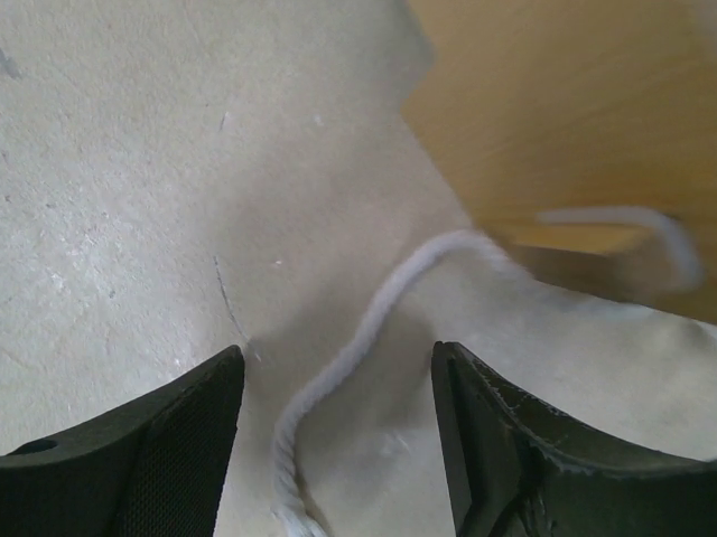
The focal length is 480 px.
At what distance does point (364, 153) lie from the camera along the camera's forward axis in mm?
151

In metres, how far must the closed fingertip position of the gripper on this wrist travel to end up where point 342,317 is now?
0.01

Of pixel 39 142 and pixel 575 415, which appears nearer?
pixel 39 142

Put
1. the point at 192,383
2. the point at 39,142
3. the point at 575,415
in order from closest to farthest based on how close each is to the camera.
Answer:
the point at 192,383 < the point at 39,142 < the point at 575,415

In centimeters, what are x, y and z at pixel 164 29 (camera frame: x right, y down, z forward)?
(-5.8, -7.1, 14.4)

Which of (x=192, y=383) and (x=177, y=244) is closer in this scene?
(x=192, y=383)

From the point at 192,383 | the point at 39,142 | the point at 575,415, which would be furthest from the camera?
the point at 575,415

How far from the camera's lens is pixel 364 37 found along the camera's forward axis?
5.84 inches

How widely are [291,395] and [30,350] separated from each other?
0.08m

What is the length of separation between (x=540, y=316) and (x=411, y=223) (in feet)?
0.18

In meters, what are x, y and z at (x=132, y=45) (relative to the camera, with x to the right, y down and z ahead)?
(-0.067, -0.066, 0.144)

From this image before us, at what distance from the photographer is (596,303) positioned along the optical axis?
162 millimetres

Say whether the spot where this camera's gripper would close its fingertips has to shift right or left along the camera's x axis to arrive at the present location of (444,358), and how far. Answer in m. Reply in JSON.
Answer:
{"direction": "right", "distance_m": 0.030}

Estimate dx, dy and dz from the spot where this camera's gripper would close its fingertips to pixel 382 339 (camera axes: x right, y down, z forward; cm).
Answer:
(1.2, -0.2, 0.9)

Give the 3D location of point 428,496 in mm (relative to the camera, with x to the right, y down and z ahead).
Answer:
(24, 78, 163)

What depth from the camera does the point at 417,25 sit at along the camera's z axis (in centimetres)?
14.9

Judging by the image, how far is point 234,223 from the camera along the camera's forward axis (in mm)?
150

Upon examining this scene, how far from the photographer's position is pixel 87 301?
14.9 cm

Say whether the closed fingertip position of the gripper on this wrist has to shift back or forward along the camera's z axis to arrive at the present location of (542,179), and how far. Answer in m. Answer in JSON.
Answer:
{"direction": "back", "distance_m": 0.051}

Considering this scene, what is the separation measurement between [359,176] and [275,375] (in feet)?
0.23

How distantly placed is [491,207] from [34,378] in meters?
0.15

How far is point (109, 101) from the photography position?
0.14 metres

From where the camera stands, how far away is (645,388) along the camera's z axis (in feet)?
0.55

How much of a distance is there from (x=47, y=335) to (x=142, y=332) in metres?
0.03

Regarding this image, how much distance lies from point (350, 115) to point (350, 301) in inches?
2.30

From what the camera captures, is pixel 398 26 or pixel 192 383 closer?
pixel 192 383

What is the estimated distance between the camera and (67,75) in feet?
0.47
